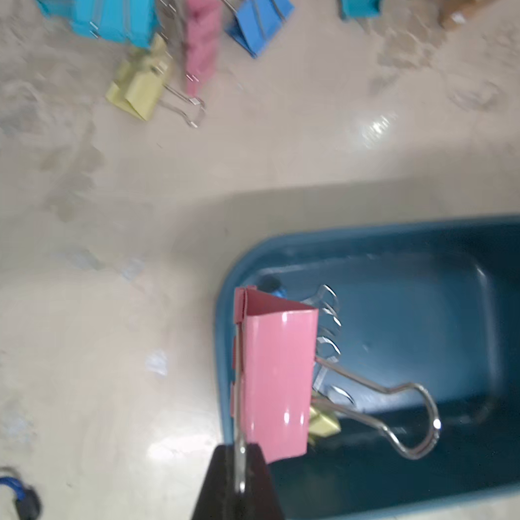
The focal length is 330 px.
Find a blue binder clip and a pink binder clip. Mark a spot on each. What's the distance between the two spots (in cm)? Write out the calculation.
Blue binder clip: at (115, 9), depth ≈ 20.8 cm
Pink binder clip: at (204, 9), depth ≈ 21.1 cm
Gap across the image ≈ 5.5 cm
Depth gap = 21.1 - 20.8 = 0.3 cm
Distance = sqrt(gap across the image^2 + depth gap^2) = sqrt(5.5^2 + 0.3^2) = 5.5 cm
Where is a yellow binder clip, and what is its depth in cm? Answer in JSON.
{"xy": [142, 77], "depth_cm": 24.6}
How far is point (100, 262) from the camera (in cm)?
24.6
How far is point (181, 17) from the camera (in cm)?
25.7
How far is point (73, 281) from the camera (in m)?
0.243
